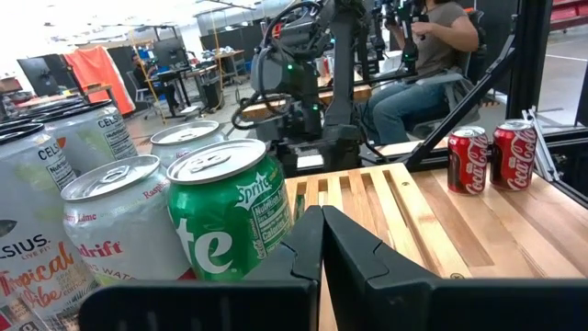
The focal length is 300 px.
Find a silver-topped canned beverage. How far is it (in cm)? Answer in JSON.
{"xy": [180, 139], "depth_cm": 22.3}
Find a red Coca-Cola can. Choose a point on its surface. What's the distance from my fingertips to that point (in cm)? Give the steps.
Where the fingertips would meet: at (323, 220), depth ≈ 11.0 cm
Red Coca-Cola can: at (469, 139), depth ≈ 53.1 cm
Ahead = object depth − fingertip depth = 53.1 − 11.0 = 42.1 cm
Right of the fingertips ≈ 30.0 cm
Down from the fingertips ≈ -7.1 cm
Total distance = √(ahead² + right² + down²) = √(42.1² + 30.0² + (-7.1)²) = 52.2 cm
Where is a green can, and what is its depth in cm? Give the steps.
Location: (230, 211)
Opposite edges: (177, 230), (285, 189)
Size in the image = √((285 − 177)² + (230 − 189)²) = 116 px
Actual size ≈ 5.9 cm
Depth = focal length × actual size ÷ size in the image = 300 × 5.9 ÷ 116 = 15.3 cm
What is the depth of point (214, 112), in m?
5.18
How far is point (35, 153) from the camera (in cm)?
17.4
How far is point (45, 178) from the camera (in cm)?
17.5
